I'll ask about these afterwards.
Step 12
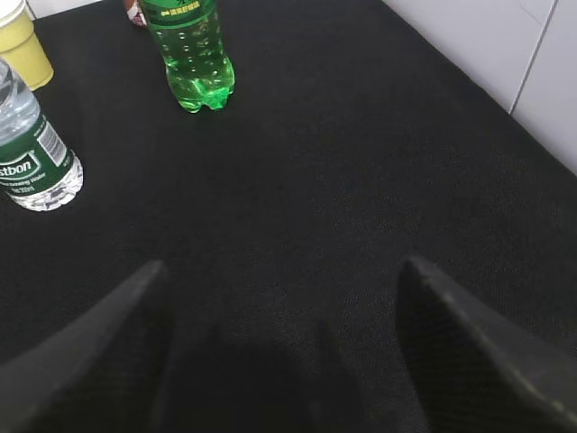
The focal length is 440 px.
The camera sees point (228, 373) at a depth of 24.8 centimetres.
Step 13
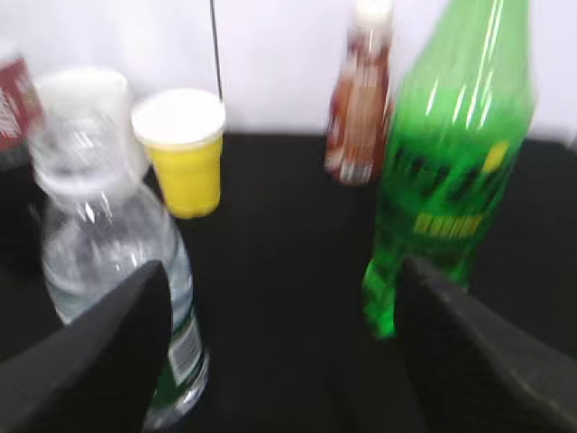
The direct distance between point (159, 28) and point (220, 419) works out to 41.1 centimetres.
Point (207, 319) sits 33.5 centimetres from the camera.
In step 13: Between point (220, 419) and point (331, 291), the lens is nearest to point (220, 419).
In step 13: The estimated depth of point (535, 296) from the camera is 35.2 centimetres.
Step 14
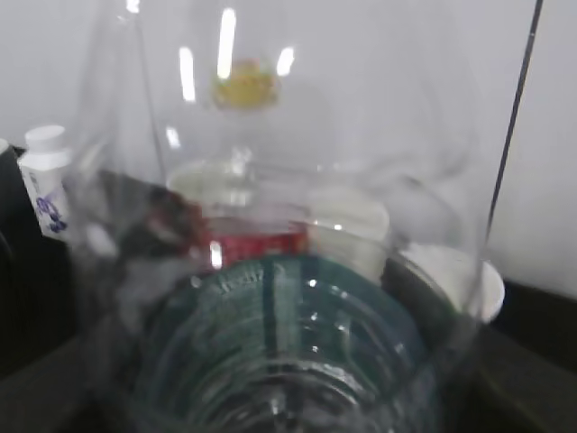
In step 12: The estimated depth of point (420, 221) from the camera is 30.1 centimetres.
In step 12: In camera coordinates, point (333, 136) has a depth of 35.5 centimetres.
